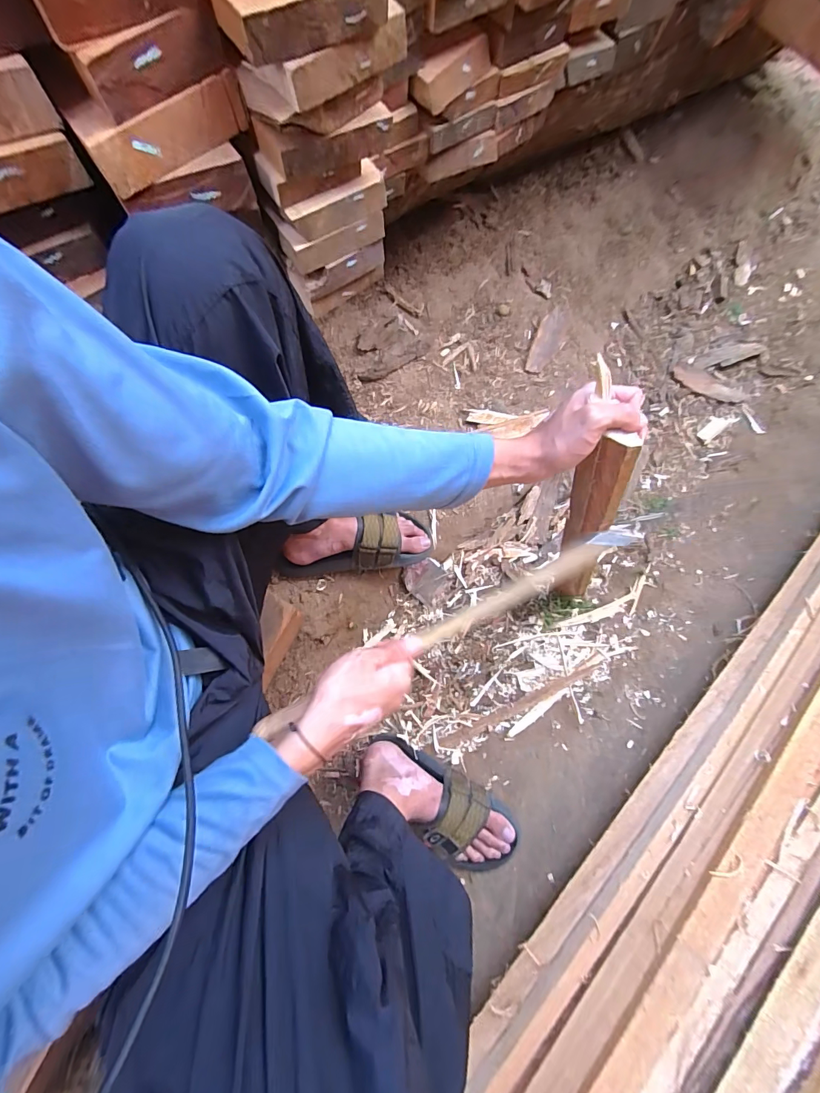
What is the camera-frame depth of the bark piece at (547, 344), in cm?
86.9
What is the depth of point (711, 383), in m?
0.909
